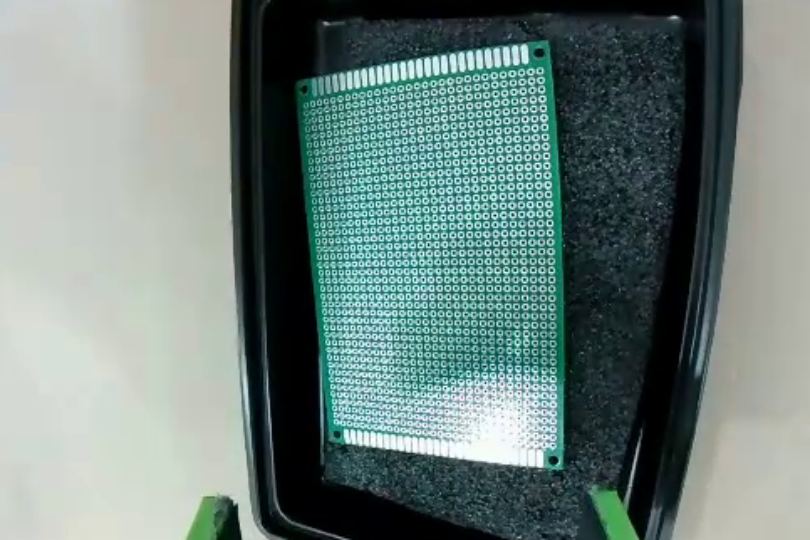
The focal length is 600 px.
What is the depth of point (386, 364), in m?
0.189
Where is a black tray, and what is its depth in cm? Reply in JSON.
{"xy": [250, 260], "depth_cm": 17.9}
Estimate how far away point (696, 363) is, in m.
0.137
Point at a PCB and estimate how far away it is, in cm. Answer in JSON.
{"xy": [436, 252], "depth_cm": 17.2}
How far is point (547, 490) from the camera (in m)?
0.176
